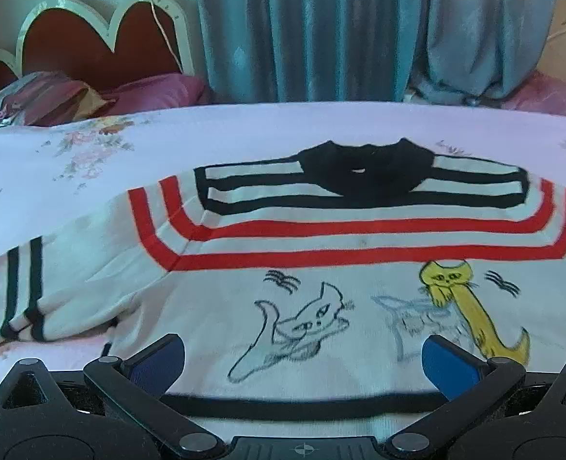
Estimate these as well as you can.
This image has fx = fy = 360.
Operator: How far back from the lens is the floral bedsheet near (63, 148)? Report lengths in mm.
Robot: ~501 millimetres
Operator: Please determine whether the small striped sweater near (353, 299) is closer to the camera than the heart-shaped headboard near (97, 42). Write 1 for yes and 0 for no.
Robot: 1
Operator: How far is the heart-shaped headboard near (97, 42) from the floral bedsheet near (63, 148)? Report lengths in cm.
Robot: ~125.6 centimetres
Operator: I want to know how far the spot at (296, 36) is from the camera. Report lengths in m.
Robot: ~1.313 metres
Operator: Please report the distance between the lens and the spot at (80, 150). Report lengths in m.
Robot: ~0.489 metres
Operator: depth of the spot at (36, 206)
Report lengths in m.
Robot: ~0.403 metres
